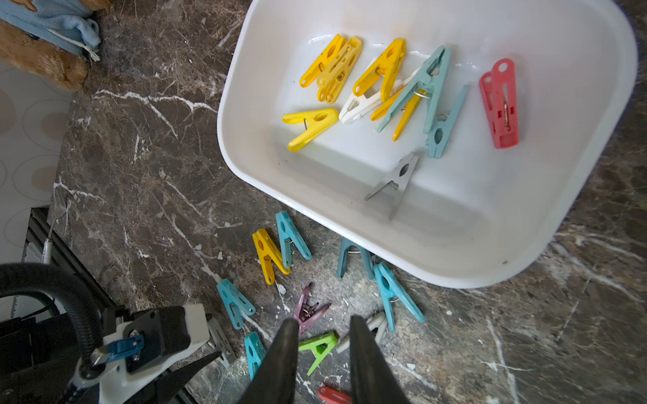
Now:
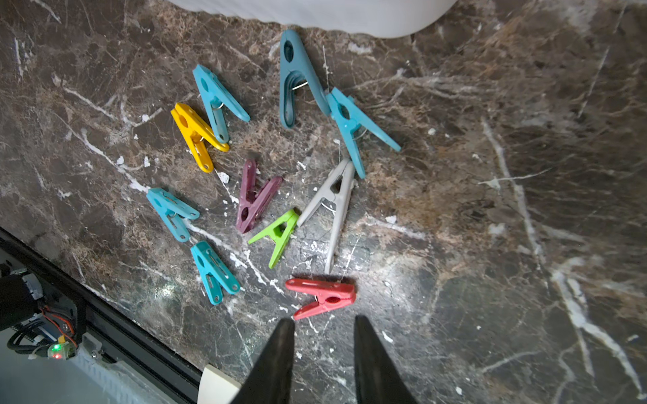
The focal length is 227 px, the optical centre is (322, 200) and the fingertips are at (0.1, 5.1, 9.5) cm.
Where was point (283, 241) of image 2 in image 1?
[323, 357]
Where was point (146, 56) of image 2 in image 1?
[239, 184]
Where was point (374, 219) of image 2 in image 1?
[398, 362]
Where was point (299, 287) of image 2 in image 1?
[328, 398]
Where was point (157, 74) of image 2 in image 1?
[244, 198]
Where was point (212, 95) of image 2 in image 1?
[287, 235]
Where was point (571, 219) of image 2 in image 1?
out of view
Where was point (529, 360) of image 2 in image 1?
out of view
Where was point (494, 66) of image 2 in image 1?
[498, 284]
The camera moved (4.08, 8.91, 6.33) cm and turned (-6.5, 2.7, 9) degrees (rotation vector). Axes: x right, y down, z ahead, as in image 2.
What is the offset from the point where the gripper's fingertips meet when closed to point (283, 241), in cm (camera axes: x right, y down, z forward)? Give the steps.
Same point in image 1: (323, 357)
Lens distortion: small, but non-square pixels can throw off triangulation
Depth by eye ≈ 17.7 cm
Right of the camera ≈ -3.0 cm
Down from the camera ≈ 3.0 cm
From the fingertips = (right, down, depth) - fingertips = (-3.0, 3.0, 17.7) - (0.1, 5.1, 9.5) = (-3.1, -2.1, 8.2) cm
Between the fingers? no
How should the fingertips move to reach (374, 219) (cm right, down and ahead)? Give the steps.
Same point in image 1: (398, 362)
Lens distortion: small, but non-square pixels can throw off triangulation
Depth by eye ≈ 16.1 cm
Right of the camera = (x - centre x) * depth / focal length = (374 - 322) * 16.1 / 227 = 3.7 cm
Down from the camera = (y - centre y) * depth / focal length = (219 - 200) * 16.1 / 227 = 1.3 cm
From the fingertips = (right, down, depth) - fingertips = (3.7, 1.3, 16.1) - (0.1, 5.1, 9.5) = (3.6, -3.8, 6.6) cm
Between the fingers? no
